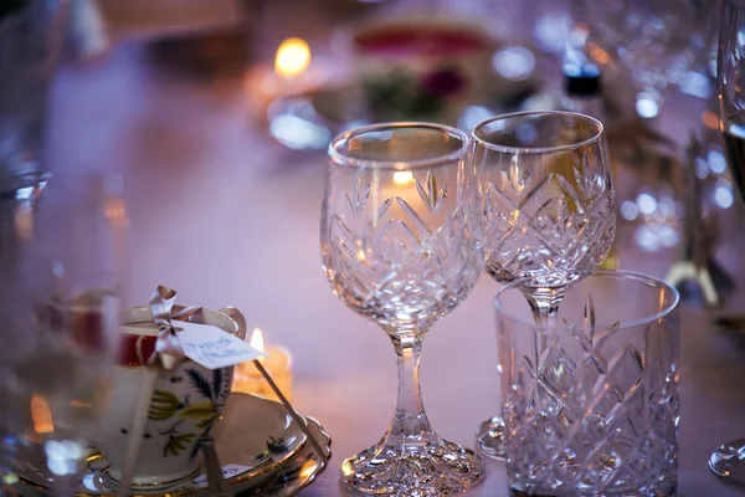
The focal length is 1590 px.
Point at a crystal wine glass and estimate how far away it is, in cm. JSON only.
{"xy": [402, 280], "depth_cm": 73.2}
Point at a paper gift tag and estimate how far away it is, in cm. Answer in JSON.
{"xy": [214, 346], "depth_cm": 72.2}
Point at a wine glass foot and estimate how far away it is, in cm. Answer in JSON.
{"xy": [414, 469], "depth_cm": 75.4}
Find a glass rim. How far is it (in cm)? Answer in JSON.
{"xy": [589, 275], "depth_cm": 75.7}
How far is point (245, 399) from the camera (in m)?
0.79
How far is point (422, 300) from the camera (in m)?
0.73
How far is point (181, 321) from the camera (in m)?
0.74
